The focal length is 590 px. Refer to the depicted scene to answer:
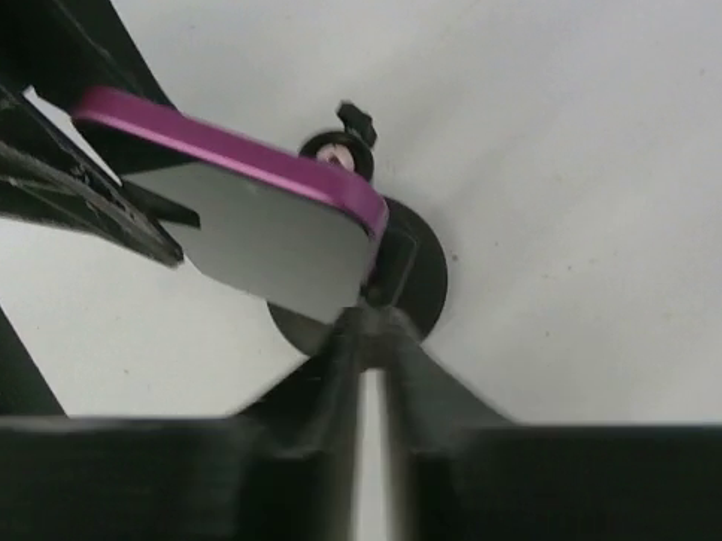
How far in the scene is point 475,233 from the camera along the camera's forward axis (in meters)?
0.372

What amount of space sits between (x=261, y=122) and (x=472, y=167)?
147 mm

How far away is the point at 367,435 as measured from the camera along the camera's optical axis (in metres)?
0.116

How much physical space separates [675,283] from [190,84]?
0.351 metres

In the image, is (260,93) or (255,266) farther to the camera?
(260,93)

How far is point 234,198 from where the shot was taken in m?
0.132

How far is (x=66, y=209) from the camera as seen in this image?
0.177 m

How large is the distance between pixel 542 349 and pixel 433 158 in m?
0.141

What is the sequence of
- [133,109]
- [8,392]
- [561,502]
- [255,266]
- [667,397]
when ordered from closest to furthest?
1. [561,502]
2. [133,109]
3. [255,266]
4. [667,397]
5. [8,392]

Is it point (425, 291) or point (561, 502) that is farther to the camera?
point (425, 291)

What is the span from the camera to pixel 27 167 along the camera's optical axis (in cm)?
16.3

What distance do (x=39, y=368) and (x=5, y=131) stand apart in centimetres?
26.3

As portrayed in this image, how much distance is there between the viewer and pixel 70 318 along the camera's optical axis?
377 millimetres

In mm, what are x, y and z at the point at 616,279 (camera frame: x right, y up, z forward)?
(159, -6, 359)

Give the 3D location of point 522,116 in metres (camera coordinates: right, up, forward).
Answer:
(0.110, 0.104, 0.390)

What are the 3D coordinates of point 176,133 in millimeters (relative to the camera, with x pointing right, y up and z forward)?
(-37, 28, 117)

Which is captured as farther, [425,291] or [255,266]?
[425,291]

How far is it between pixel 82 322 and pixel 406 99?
259 mm

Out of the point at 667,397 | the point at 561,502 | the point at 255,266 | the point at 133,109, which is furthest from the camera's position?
the point at 667,397

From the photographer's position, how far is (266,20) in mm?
422

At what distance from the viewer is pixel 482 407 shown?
86mm

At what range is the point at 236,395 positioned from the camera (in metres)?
0.358

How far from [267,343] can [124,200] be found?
205 millimetres
